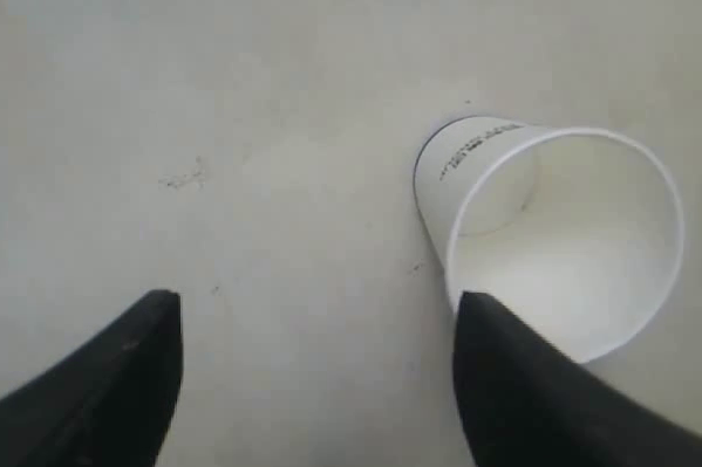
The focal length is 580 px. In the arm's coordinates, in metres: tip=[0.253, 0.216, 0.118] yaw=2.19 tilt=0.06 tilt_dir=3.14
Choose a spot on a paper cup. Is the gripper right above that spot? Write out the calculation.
Paper cup: at (550, 239)
Spot straight below the gripper: (308, 164)
Gap right in the image ≈ 0.092 m
Gap up in the image ≈ -0.019 m
Image right, in the arm's axes = (cos(yaw), sin(yaw)) = (cos(2.19), sin(2.19)) = (-0.580, 0.814)
Image up, in the arm's axes = (-sin(yaw), cos(yaw)) = (-0.814, -0.580)
Move = gap right * image right + gap up * image up = 0.092 * (-0.580, 0.814) + (-0.019) * (-0.814, -0.580) = (-0.038, 0.086) m
New position = tip + move = (0.253, 0.216) + (-0.038, 0.086) = (0.215, 0.302) m
Distance to move = sqrt((-0.038)^2 + 0.086^2) = 0.094 m
Lined up (within 0.02 m)? 0.094 >= 0.02, so no
